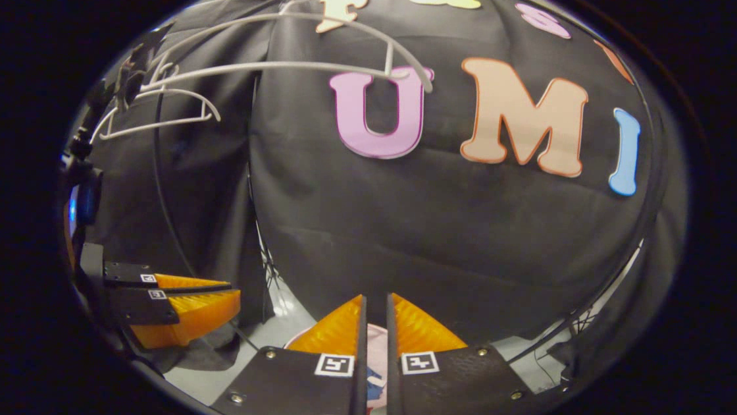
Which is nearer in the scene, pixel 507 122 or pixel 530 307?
pixel 507 122

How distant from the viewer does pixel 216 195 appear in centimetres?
54.7

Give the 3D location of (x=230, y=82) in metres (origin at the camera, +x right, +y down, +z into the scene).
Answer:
(-0.449, -0.459, 0.446)

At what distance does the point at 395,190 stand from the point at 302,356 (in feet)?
1.472

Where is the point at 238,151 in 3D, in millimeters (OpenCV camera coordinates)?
(-433, -211, 577)

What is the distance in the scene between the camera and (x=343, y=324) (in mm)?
98

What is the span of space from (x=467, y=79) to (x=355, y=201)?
435mm

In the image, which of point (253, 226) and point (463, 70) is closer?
point (463, 70)

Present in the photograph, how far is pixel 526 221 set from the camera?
377mm

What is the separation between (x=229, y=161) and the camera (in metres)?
0.556

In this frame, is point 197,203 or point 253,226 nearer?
point 197,203

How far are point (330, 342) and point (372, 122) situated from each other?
0.497m

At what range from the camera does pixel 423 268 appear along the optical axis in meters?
0.504

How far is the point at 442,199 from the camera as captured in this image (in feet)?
1.468

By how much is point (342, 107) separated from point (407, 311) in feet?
1.749

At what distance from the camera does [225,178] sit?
0.560m

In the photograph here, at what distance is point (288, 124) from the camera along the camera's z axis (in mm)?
541
